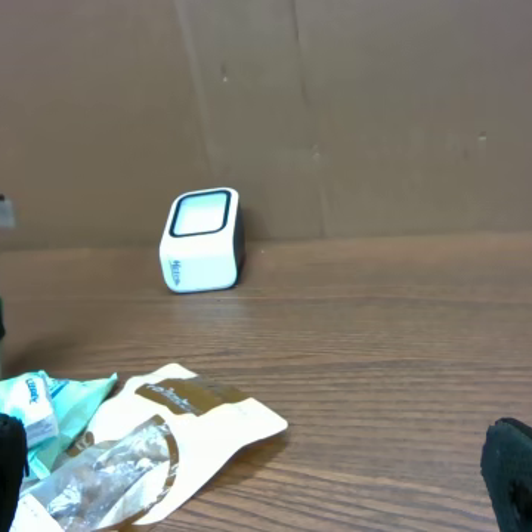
### Please estimate how far the teal wipes packet located at (79, 396) lies ahead of the gripper tips along its pointing axis. (in cm) A rough figure will do.
24 centimetres

### how much to nudge the hand left or right for the teal wipes packet located at (79, 396)
(in cm) A rough figure will do.
15 centimetres to the left

